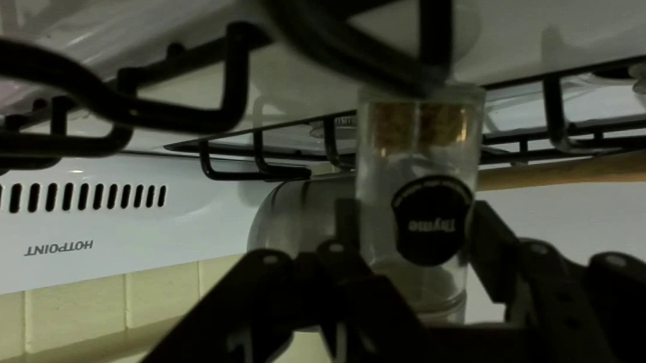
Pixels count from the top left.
how much further back is point x=585, y=239 compared to point x=429, y=271
Use a full sentence.
Compared with point x=429, y=271, point x=585, y=239 is farther from the lens by 0.286 m.
How far away does point x=71, y=319 sit from the point where this was shot? Use a full sentence.
Point x=71, y=319 appears at a camera distance of 0.385 m.
From the camera's viewpoint, is point x=622, y=86 closer in than point x=310, y=262? Answer yes or no.
no
Please report the distance between the lens and point x=449, y=145. Use a full sentence.
Looking through the camera, point x=449, y=145 is about 0.137 m away.
